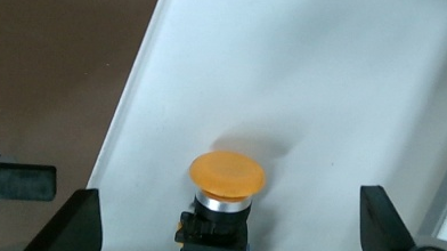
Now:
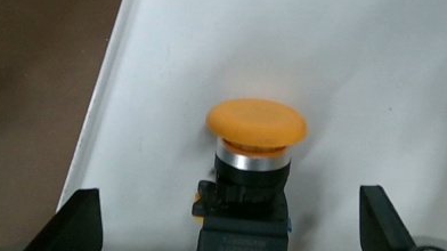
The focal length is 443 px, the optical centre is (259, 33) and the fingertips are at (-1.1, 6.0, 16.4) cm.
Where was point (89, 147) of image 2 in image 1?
[98, 180]
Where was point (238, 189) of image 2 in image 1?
[210, 224]
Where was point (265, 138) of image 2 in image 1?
[231, 189]
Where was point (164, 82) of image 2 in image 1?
[159, 134]
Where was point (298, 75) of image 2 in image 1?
[261, 136]
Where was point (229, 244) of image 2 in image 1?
out of view
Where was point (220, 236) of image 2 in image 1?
out of view
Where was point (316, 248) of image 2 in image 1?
out of view
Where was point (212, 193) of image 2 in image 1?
[191, 223]
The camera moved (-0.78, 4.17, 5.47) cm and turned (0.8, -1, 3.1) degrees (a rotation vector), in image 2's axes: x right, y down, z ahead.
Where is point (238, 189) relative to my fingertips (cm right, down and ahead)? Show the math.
In image 1: (210, 224)
Lens distortion: small
Without the rotation = (210, 224) rotated by (-0.8, 1, -3.1) degrees = (228, 233)
Parallax in y = 233 - 189 = 44 px
Pixels from centre = 233 - 33 = 200 px
Depth = (focal length * move down - pixels from centre * move ahead) / parallax = (443 * 4.17 - 200 * 5.47) / 44 = (1847.31 - 1094) / 44 = 753.31 / 44 = 17.1 cm
Right of the camera = (x - centre x) * depth / focal length = (238 - 259) * 17.1 / 443 = -0.8 cm
Down from the camera = (y - centre y) * depth / focal length = (189 - 33) * 17.1 / 443 = 6.0 cm
From the fingertips = (right, down, depth) - fingertips = (-0.8, 6.0, 17.1) - (-1.1, 6.0, 16.4) = (0.3, 0.0, 0.7) cm
Would closing now pinch that exact spot? maybe
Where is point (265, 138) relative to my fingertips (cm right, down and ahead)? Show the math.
In image 1: (231, 189)
Lens distortion: small
Without the rotation = (231, 189) rotated by (-0.8, 1, -3.1) degrees = (247, 197)
Parallax in y = 197 - 138 = 59 px
Pixels from centre = 197 - 33 = 164 px
Depth = (focal length * move down - pixels from centre * move ahead) / parallax = (443 * 4.17 - 164 * 5.47) / 59 = (1847.31 - 897.08) / 59 = 950.23 / 59 = 16.1 cm
Right of the camera = (x - centre x) * depth / focal length = (265 - 259) * 16.1 / 443 = 0.2 cm
Down from the camera = (y - centre y) * depth / focal length = (138 - 33) * 16.1 / 443 = 3.8 cm
From the fingertips = (right, down, depth) - fingertips = (0.2, 3.8, 16.1) - (-1.1, 6.0, 16.4) = (1.3, -2.2, -0.3) cm
Would closing now pinch that exact spot? no
